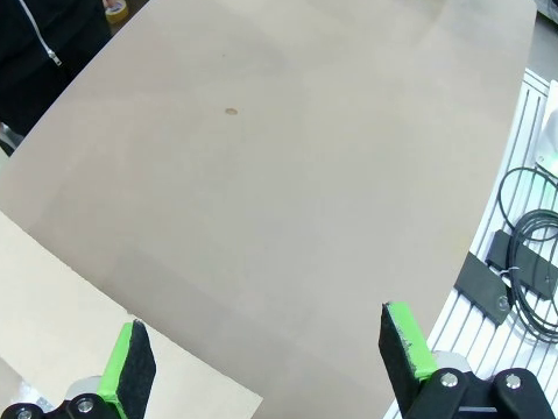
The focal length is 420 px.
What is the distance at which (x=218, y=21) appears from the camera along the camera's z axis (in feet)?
1.973

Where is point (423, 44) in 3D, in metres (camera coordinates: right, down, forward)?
(0.231, -0.256, 0.603)

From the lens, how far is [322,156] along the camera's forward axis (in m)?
0.532

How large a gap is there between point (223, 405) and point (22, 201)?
38.4 centimetres

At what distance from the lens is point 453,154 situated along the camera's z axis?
1.777 ft

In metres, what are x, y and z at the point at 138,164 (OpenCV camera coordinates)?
(-0.181, -0.058, 0.519)

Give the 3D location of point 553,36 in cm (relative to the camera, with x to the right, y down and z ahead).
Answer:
(153.6, -93.2, 183.3)

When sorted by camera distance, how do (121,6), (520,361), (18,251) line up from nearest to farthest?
(18,251), (520,361), (121,6)

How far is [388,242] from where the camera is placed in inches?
19.66

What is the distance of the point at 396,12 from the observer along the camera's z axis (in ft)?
2.044

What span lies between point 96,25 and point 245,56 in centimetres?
33.2

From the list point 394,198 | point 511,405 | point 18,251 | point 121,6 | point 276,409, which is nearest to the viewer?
point 511,405

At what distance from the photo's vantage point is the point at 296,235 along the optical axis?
1.634ft

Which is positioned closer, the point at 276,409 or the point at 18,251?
the point at 18,251

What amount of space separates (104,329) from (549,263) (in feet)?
2.273

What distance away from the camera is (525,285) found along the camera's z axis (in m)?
0.622

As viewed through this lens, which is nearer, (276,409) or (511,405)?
(511,405)

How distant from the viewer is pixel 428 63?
59.0 centimetres

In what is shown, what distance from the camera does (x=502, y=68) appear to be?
0.598 metres

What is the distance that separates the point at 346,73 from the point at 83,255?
0.432 meters

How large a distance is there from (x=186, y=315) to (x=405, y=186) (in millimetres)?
313

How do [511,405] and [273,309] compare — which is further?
[273,309]

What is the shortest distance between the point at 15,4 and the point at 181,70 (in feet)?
0.940
